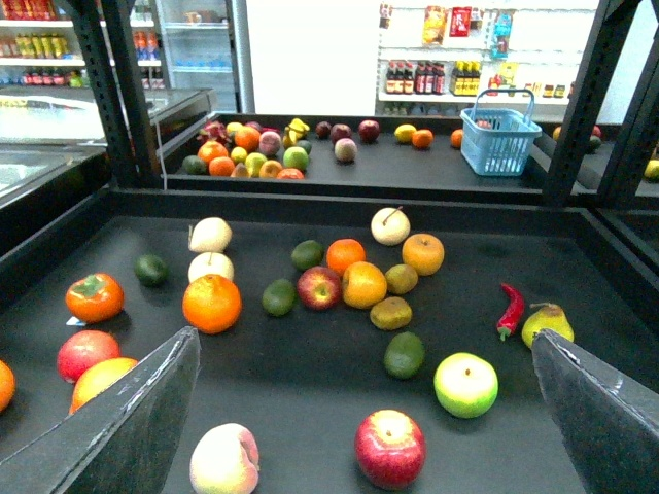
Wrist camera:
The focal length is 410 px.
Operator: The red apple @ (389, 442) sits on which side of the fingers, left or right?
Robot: My answer: right.
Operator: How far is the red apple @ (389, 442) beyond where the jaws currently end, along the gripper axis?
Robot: 21.1 centimeters in the pointing direction.
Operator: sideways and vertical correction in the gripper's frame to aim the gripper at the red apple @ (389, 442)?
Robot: The gripper should go 5.7 centimeters to the right and 34.0 centimeters down.
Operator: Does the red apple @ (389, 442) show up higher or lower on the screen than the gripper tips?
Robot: In the picture, the red apple @ (389, 442) appears lower than the gripper tips.
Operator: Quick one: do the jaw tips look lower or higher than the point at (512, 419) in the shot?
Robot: In the shot, the jaw tips appear higher than the point at (512, 419).
